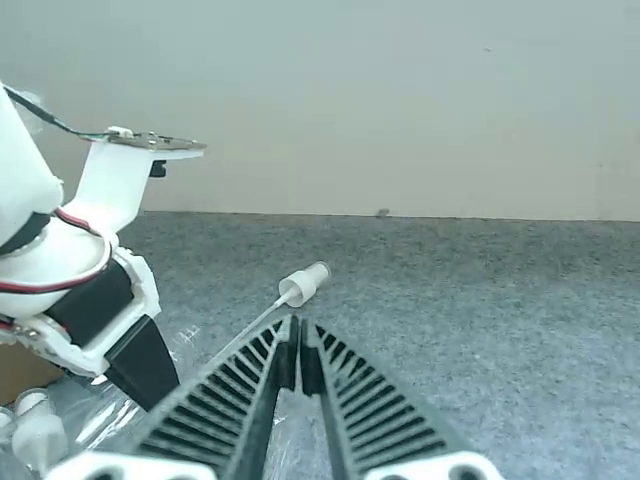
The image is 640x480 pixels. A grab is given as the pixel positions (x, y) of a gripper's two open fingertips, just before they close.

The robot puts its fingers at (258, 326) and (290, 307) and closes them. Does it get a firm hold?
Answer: No

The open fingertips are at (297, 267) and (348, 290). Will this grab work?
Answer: Yes

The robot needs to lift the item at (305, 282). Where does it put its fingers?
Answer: [[270, 290], [328, 298]]

